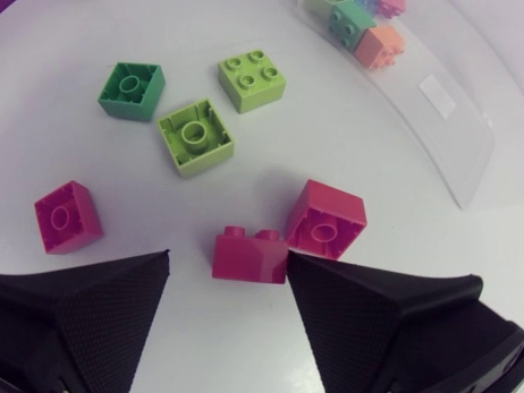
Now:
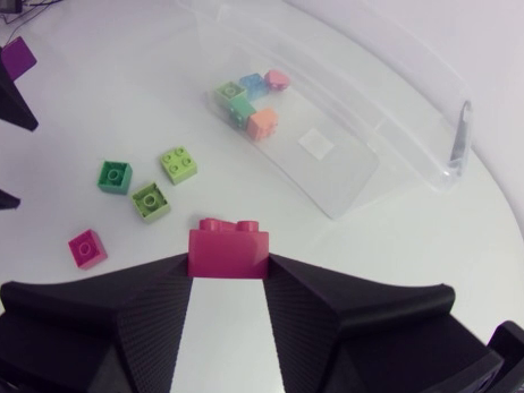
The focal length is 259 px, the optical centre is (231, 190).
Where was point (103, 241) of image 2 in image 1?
[99, 204]
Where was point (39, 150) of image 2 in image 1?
[31, 60]
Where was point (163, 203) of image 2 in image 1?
[222, 140]
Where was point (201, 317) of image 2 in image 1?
[265, 355]
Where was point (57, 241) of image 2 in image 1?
[29, 195]
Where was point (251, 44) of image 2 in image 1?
out of view
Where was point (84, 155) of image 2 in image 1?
[91, 61]
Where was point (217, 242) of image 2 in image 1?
moved
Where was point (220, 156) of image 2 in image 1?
[316, 80]
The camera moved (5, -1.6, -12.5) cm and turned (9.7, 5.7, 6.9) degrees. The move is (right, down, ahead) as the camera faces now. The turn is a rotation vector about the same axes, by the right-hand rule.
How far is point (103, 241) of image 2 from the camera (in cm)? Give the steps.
In image 1: (99, 204)
Lens distortion: too large to triangulate
Depth ≈ 25.7 cm
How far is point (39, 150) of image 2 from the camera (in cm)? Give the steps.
In image 1: (31, 60)
Lens distortion: too large to triangulate
Depth ≈ 29.6 cm
